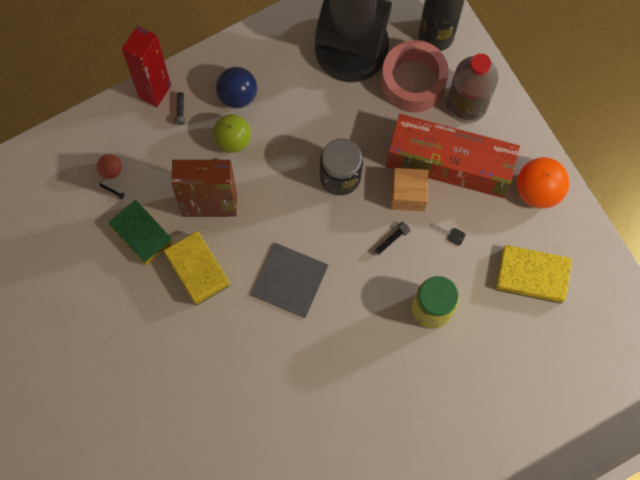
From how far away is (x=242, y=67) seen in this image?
1966 millimetres

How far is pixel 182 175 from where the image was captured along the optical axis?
178.9 cm

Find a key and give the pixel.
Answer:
(452, 234)

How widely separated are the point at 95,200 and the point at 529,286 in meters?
0.692

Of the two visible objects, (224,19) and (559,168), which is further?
(224,19)

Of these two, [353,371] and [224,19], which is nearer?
[353,371]

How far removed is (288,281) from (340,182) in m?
0.174

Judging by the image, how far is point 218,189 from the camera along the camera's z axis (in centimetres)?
180.9

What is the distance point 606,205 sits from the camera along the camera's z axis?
2940 mm

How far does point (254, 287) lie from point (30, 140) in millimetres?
435

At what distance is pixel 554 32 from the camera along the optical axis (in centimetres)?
305.6

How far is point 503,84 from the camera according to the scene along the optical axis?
2.011 metres

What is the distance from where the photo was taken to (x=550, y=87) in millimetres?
3017

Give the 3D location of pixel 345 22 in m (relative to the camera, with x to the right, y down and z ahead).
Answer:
(0.037, -0.318, 1.806)

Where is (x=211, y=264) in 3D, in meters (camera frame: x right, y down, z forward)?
(-0.166, 0.038, 1.892)

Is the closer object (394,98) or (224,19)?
(394,98)

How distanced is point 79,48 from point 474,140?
143.3 centimetres

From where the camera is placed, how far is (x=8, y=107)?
2990mm

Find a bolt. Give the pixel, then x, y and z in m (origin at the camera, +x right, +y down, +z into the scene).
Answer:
(180, 109), at (-0.223, -0.209, 1.980)
